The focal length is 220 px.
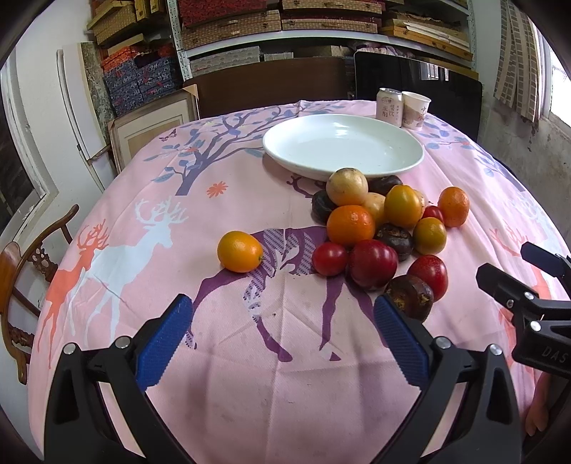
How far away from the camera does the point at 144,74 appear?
0.881m

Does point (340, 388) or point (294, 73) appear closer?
point (340, 388)

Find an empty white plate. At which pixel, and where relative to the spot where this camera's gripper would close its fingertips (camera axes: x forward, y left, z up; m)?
(343, 148), offset (0.206, -0.102, 0.179)

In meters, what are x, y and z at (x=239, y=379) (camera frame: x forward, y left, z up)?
(0.130, 0.030, -0.103)

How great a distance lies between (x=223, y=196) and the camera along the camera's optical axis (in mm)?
281

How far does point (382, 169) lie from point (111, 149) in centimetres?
159.4

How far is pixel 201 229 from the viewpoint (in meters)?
0.244

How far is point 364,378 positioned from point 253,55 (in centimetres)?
135.3

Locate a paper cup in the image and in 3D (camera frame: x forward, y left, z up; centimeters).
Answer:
[416, 109], at (36.6, -30.2, 28.4)

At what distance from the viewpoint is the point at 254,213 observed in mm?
251

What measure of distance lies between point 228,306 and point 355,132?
38.1 centimetres

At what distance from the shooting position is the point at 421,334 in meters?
0.069

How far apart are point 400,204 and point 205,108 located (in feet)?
3.986

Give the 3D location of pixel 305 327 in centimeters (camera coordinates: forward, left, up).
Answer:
(15.6, -1.8, -7.0)

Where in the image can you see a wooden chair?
(8,268)

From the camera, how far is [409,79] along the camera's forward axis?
5.779 feet

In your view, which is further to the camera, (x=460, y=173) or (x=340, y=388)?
(x=460, y=173)

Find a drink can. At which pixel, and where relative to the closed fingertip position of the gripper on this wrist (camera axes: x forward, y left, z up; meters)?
(389, 106), offset (0.249, -0.236, 0.318)

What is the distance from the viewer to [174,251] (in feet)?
0.732

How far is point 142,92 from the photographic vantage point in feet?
3.150
